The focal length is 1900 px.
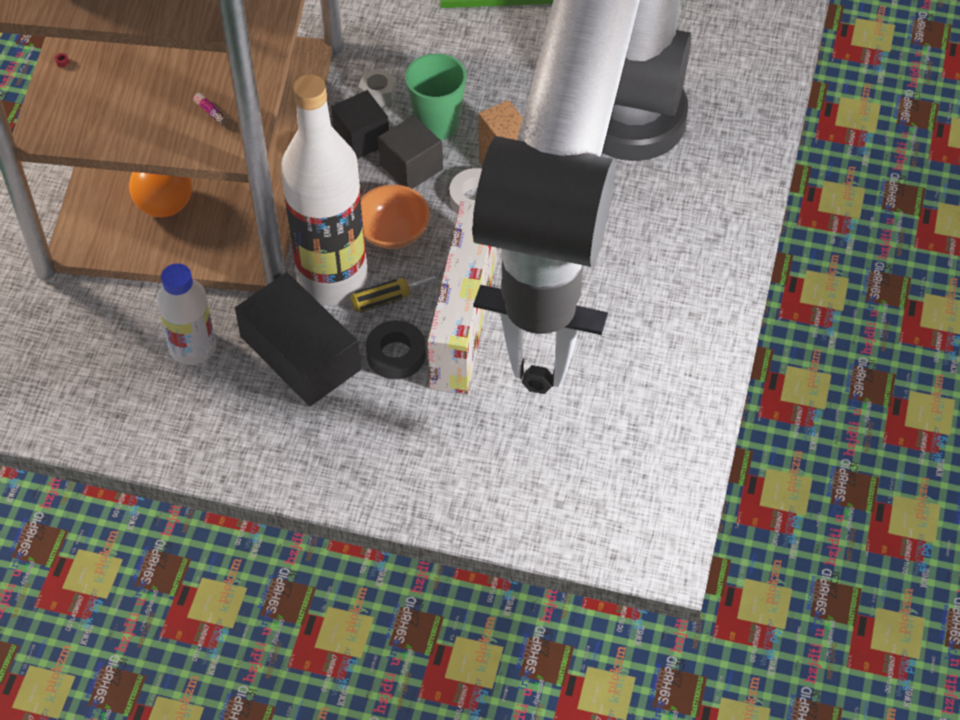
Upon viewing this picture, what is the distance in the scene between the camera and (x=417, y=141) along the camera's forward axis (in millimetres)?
2070

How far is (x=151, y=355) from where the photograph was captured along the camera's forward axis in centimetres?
197.5

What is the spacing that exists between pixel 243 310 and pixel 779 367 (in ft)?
4.335

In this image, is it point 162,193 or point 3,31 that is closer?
point 3,31

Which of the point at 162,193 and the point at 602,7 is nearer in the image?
the point at 602,7

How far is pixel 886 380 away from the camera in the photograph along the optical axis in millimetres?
3028

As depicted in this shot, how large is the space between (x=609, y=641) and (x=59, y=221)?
1.119m

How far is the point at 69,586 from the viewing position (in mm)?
2832

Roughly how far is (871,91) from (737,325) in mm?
1509

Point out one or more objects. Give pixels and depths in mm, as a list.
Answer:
- screwdriver (384, 293): 1993 mm
- battery (210, 109): 1888 mm

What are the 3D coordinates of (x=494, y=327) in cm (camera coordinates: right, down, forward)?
(1.5, -3.4, 199.2)

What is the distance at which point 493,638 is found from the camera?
2.780 metres

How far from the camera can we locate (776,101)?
216.5cm

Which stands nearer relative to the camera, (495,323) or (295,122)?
(495,323)

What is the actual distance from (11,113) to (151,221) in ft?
4.628

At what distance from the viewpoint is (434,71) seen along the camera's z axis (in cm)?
211.6

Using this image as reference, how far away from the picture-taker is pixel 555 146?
1.558 metres

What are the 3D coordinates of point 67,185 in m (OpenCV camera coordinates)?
(-0.458, -0.194, 2.103)
